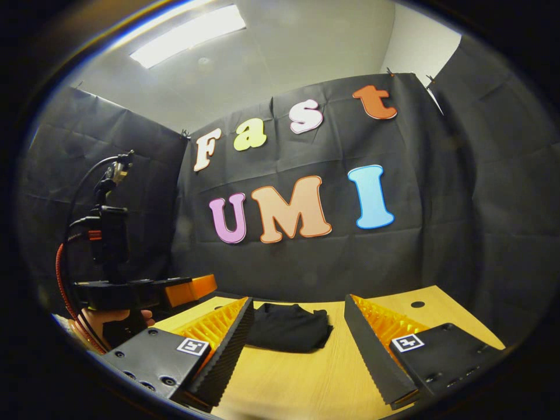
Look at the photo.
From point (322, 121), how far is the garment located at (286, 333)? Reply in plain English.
Looks like 100.0 centimeters.
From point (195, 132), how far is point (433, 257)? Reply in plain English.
Looks like 166.7 centimeters.
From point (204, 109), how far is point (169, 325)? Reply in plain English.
Looks like 155.0 centimeters.
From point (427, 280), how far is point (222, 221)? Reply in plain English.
Looks like 105.4 centimeters.
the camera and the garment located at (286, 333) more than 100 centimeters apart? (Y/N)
N
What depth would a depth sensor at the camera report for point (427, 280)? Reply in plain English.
About 55.2 centimeters from the camera.
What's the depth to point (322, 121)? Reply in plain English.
The depth is 84.4 centimeters.
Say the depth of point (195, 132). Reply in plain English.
Depth: 124.0 centimeters.
